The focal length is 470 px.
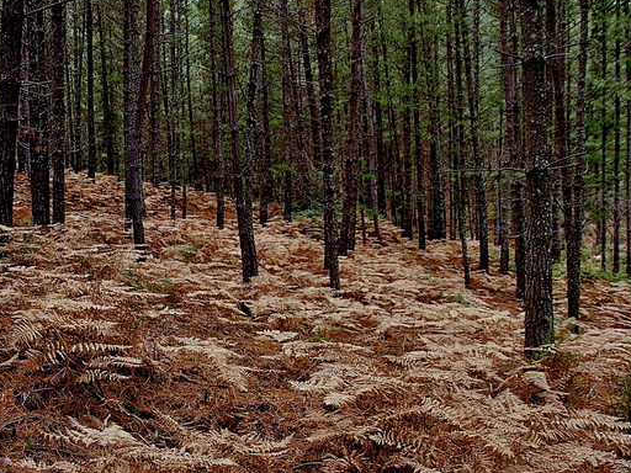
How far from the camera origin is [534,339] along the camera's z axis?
6.23 m

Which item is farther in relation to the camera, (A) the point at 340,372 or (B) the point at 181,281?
(B) the point at 181,281

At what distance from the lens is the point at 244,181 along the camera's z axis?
8.43 meters

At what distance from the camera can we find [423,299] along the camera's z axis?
9980 millimetres

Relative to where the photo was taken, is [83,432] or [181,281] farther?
[181,281]

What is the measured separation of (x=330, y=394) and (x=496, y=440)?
127 centimetres

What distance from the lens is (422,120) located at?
59.3 feet

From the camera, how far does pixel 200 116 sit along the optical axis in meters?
30.0

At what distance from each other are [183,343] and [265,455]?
1960mm

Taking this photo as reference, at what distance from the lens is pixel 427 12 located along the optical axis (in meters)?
16.0

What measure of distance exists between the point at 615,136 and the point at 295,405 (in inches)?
653

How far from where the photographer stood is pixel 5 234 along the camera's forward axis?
20.1 ft

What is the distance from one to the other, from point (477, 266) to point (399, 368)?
37.0ft

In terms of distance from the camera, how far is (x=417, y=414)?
387cm

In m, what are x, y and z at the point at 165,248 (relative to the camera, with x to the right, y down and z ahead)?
(-3.22, 0.26, 9.64)

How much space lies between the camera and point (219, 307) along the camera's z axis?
6851 millimetres

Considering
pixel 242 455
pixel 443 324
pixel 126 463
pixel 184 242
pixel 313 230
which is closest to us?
pixel 126 463

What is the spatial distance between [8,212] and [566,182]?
13.0 m

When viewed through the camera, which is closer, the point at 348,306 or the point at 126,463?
the point at 126,463

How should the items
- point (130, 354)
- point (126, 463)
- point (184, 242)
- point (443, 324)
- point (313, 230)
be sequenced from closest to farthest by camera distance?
point (126, 463) < point (130, 354) < point (443, 324) < point (184, 242) < point (313, 230)

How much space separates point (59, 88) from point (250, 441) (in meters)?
10.0

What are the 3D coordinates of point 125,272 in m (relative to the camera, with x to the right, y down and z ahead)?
(-2.82, 0.54, 6.57)

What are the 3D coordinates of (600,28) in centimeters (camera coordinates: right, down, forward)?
(735, -538, 1396)
